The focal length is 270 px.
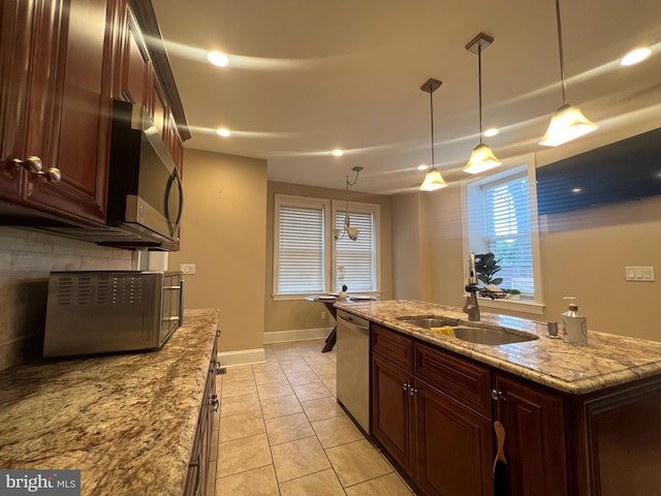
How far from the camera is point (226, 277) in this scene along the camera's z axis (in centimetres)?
337

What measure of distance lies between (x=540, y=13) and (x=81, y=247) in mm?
2810

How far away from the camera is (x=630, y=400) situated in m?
0.94

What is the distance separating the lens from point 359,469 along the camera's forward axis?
171 centimetres

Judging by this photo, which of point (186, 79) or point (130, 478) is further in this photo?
point (186, 79)

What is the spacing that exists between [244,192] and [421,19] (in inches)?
102

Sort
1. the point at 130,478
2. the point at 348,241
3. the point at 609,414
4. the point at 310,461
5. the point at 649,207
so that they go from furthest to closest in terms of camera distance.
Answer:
the point at 348,241 > the point at 649,207 > the point at 310,461 > the point at 609,414 > the point at 130,478

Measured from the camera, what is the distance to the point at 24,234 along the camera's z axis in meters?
1.04

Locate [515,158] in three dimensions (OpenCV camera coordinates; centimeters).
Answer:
(235, -113, 341)

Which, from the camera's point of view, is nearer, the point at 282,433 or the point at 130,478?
the point at 130,478

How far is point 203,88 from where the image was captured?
7.07 ft

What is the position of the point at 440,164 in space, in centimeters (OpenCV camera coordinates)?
(156, -118, 381)

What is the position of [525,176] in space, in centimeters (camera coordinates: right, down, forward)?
(249, -92, 344)

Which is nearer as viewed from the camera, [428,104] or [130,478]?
[130,478]

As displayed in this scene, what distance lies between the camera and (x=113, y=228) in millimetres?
1019

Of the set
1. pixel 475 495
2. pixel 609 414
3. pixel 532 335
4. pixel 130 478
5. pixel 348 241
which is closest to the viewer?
pixel 130 478

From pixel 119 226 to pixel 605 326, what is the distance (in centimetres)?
381

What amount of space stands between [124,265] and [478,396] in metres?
2.24

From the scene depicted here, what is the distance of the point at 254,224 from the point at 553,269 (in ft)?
11.6

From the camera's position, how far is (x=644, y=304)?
89.5 inches

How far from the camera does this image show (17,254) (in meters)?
1.00

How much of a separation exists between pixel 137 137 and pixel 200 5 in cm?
108

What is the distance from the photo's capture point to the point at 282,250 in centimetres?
463
